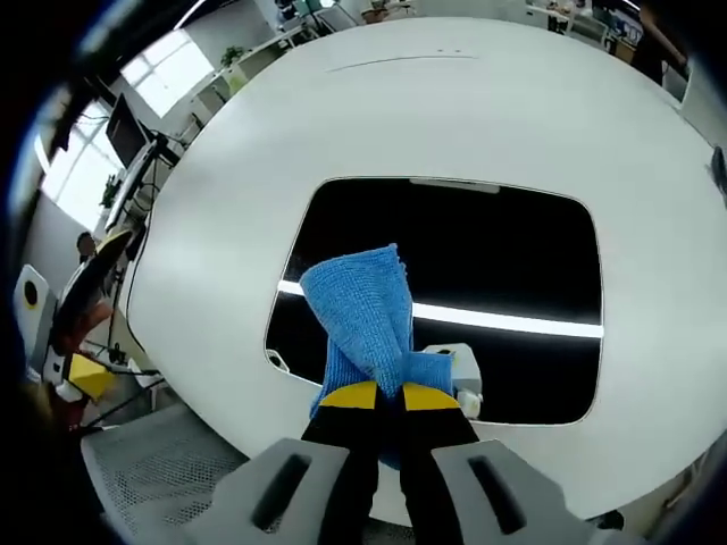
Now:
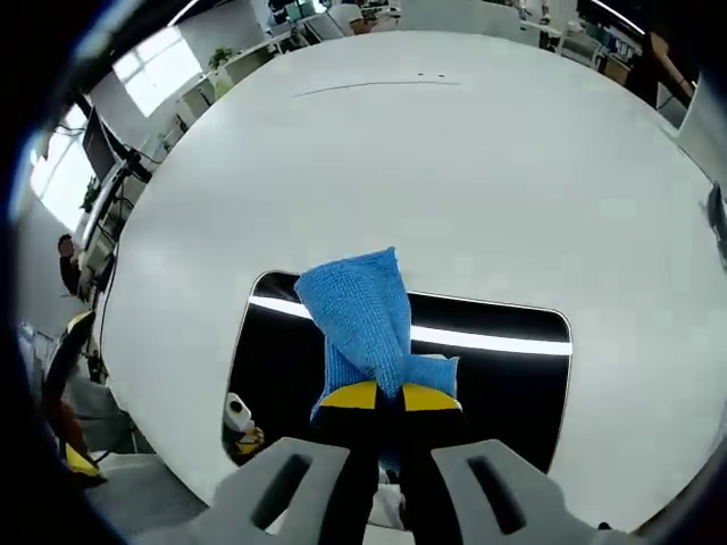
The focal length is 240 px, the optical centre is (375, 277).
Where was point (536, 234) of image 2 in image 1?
[543, 151]
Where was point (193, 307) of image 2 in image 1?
[242, 230]
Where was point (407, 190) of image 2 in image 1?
[437, 124]
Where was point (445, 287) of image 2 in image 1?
[477, 180]
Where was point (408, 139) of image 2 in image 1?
[432, 93]
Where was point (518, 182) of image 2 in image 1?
[524, 119]
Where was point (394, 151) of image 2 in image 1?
[422, 101]
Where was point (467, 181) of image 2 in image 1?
[483, 118]
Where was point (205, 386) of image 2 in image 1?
[250, 296]
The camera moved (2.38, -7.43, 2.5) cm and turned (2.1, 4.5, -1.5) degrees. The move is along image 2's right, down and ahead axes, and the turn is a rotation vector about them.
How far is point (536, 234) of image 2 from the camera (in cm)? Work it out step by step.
Same point in image 1: (543, 151)
Lens distortion: too large to triangulate
Depth ≈ 15.1 cm
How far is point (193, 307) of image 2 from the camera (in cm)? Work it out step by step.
Same point in image 1: (242, 230)
Lens distortion: too large to triangulate
Depth ≈ 18.4 cm
